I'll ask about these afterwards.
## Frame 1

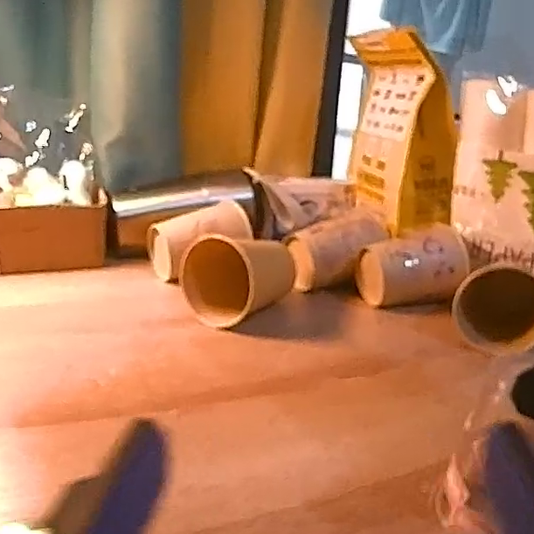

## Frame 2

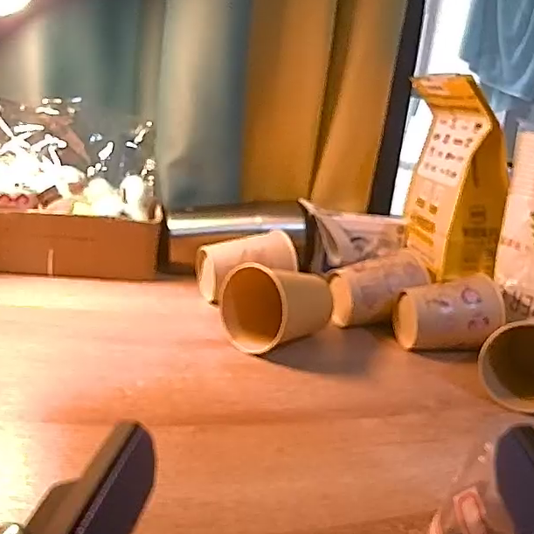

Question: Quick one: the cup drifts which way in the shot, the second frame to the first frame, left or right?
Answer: right

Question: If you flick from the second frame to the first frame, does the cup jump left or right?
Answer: right

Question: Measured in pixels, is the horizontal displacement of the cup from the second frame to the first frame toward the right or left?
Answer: right

